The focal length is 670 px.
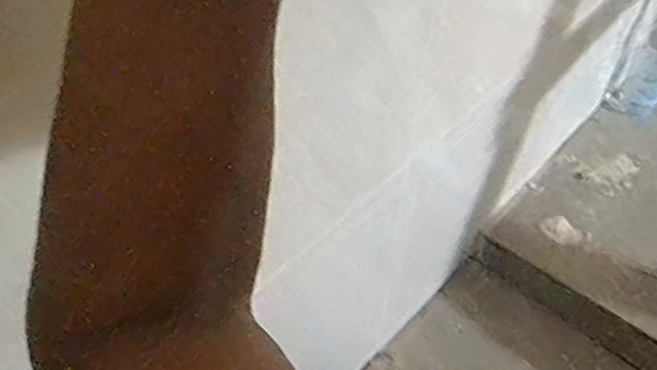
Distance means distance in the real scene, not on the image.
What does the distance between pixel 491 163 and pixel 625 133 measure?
0.35m

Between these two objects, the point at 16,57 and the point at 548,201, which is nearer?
the point at 16,57

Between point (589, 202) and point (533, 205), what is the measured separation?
0.346ft

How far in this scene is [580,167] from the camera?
121.9 centimetres

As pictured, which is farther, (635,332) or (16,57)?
(635,332)

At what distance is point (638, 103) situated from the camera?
132.7 centimetres

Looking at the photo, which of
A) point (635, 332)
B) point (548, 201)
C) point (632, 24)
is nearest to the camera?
point (635, 332)

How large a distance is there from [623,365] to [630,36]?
61.0 cm

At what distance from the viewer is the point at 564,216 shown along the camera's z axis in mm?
1136

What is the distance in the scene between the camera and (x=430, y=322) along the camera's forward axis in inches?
41.98

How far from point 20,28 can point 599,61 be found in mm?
1230

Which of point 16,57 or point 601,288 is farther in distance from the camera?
point 601,288

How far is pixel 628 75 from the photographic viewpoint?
4.332 ft

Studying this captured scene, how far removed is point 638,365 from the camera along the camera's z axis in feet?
3.44

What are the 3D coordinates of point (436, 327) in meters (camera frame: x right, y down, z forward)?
(0.168, 0.223, 1.064)

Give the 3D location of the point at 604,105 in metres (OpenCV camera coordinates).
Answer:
(0.530, -0.154, 1.336)

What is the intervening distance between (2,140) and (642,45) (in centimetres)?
124.7

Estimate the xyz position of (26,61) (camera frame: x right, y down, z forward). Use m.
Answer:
(-0.144, -0.059, 0.307)

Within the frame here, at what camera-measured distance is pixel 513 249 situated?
3.538 feet

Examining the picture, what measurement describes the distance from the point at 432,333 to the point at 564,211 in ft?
1.02

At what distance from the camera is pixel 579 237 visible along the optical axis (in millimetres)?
1115

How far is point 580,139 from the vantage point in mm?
1261

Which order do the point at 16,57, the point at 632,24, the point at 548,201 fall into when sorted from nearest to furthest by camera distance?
the point at 16,57 < the point at 548,201 < the point at 632,24
